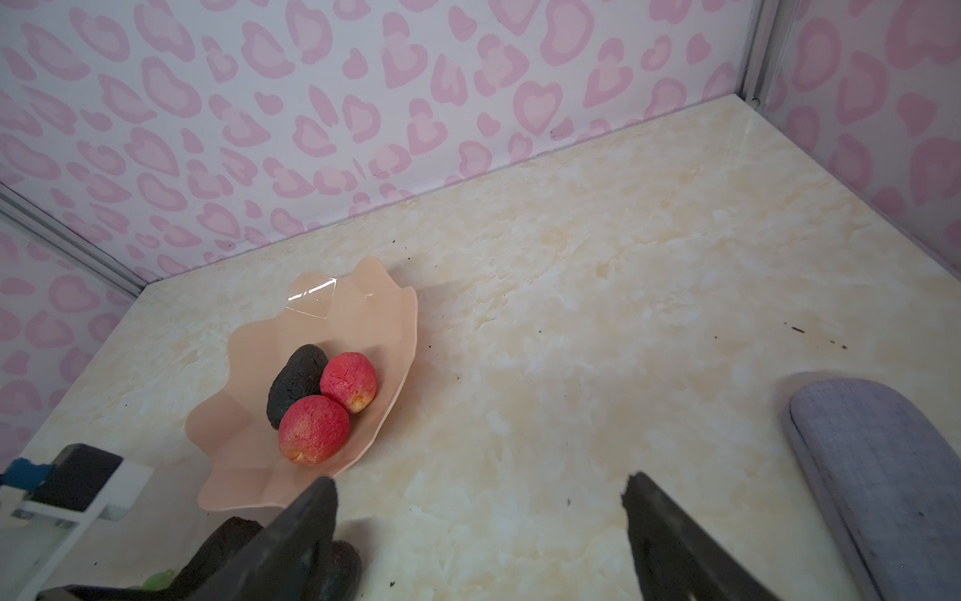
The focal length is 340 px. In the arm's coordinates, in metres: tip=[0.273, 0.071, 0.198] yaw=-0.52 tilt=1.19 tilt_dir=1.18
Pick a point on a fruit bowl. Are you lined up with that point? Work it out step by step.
Fruit bowl: at (355, 311)
Spot straight below the gripper: (564, 559)
Offset right in the picture ≈ -0.205 m
Offset up in the picture ≈ 0.236 m
Picture right, in the arm's axes = (cos(yaw), sin(yaw)) = (cos(-0.52), sin(-0.52)) = (0.868, -0.497)
Picture up, in the arm's axes = (-sin(yaw), cos(yaw)) = (0.497, 0.868)
Move = offset right * picture right + offset up * picture up = -0.205 * (0.868, -0.497) + 0.236 * (0.497, 0.868) = (-0.061, 0.307) m
Goal = tip + move = (0.273, 0.071) + (-0.061, 0.307) = (0.212, 0.378) m
Distance to move = sqrt((-0.061)^2 + 0.307^2) = 0.313 m
Lined up (within 0.02 m)? 0.313 >= 0.02, so no
